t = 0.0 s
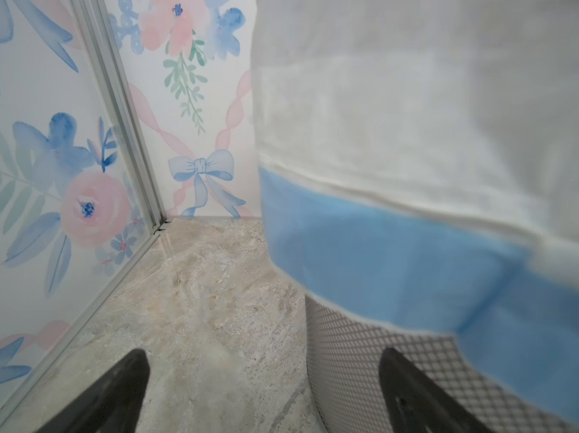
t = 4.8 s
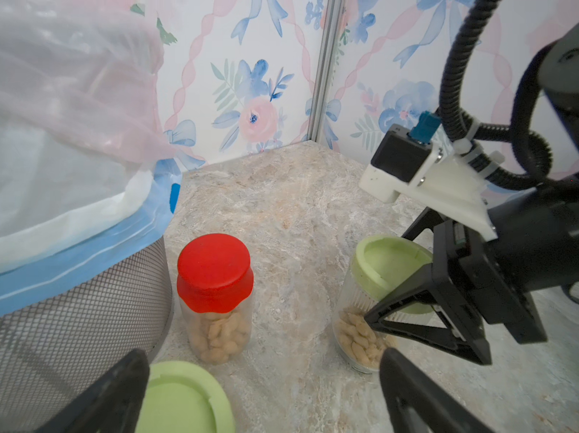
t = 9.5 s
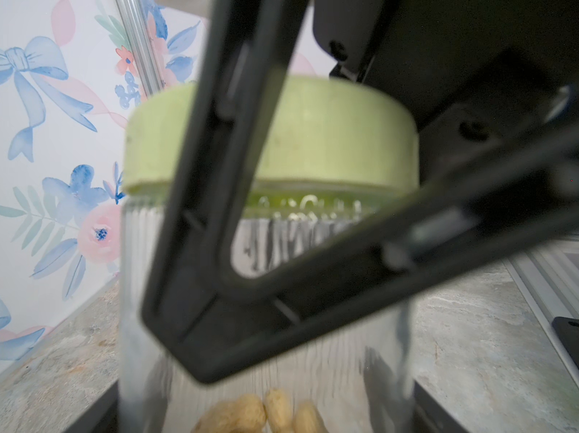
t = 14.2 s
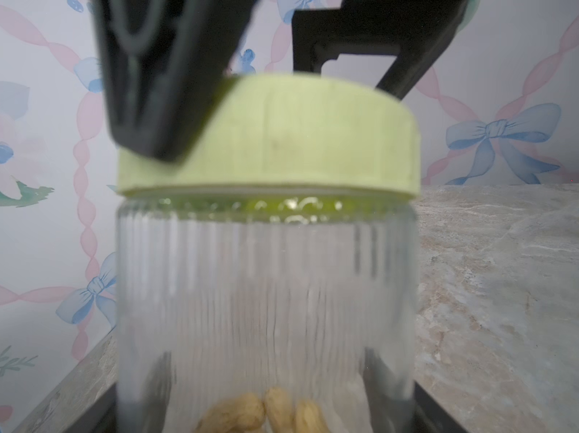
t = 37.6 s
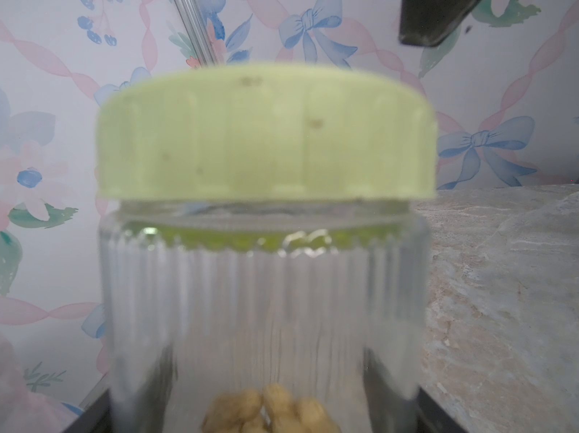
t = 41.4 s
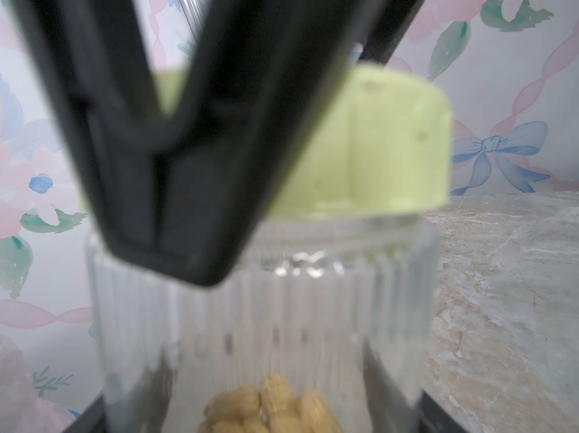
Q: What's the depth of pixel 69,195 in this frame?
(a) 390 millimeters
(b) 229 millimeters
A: (a)
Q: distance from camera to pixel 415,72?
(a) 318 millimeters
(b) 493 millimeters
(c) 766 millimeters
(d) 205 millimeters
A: (b)
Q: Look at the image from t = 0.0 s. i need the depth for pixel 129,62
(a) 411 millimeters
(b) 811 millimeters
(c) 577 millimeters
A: (a)
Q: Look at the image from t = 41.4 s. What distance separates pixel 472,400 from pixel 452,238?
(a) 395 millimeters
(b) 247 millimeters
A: (b)
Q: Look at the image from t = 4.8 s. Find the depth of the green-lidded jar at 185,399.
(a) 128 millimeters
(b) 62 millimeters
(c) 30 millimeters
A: (a)
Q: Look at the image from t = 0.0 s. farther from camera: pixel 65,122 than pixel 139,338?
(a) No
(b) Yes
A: (b)
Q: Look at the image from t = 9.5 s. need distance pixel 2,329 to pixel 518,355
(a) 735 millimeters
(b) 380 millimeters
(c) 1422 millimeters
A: (a)
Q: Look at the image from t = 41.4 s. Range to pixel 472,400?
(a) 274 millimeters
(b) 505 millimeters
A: (a)
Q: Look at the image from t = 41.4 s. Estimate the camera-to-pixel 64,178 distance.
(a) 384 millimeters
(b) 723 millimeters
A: (a)
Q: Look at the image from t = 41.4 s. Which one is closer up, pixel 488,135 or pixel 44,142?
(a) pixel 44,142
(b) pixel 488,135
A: (a)
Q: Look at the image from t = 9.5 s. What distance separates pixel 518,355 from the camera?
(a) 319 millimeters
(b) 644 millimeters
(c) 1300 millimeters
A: (a)
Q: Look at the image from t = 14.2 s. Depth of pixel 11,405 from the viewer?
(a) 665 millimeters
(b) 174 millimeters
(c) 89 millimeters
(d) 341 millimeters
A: (d)
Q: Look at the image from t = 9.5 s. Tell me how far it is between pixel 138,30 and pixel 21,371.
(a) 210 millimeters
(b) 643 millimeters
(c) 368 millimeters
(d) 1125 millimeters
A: (b)
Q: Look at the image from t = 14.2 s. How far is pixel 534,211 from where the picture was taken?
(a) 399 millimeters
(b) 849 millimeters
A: (a)
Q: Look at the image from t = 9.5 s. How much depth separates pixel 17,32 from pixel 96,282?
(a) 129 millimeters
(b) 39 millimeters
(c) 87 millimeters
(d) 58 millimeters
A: (a)
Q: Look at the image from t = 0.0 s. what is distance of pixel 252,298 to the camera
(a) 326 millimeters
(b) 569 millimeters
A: (a)
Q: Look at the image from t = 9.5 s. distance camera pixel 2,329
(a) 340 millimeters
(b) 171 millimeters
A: (a)
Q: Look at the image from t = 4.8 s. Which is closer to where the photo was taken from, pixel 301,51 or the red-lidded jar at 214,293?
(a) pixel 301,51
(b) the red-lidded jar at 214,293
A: (b)
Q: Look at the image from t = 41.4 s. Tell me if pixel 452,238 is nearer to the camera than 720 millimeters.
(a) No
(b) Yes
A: (b)
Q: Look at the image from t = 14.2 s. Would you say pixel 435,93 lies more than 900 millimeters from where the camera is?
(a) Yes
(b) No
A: (b)
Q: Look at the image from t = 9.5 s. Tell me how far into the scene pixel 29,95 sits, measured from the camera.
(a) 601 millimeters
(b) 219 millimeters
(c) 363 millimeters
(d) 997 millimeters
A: (c)
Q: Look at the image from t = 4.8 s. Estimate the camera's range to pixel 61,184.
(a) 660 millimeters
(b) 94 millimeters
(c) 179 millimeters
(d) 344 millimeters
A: (b)
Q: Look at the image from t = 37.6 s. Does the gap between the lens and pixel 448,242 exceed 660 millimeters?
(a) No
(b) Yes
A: (a)
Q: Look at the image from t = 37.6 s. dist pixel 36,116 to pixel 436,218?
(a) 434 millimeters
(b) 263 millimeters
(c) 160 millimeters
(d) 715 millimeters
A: (d)
